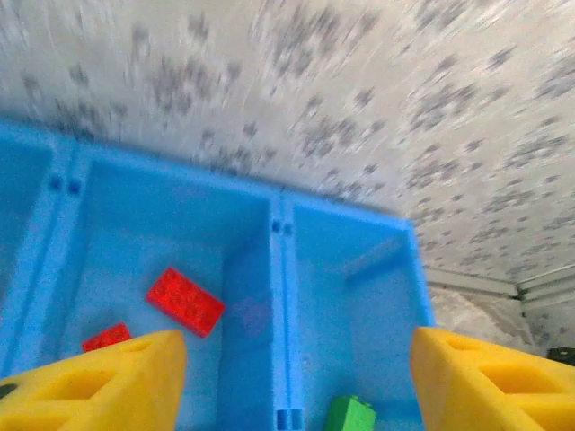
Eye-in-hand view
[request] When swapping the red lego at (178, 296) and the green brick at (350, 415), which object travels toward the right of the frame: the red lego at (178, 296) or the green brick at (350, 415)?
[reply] The red lego.
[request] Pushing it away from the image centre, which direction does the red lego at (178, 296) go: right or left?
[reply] Left.
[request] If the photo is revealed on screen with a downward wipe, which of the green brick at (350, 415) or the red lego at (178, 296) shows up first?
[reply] The red lego.
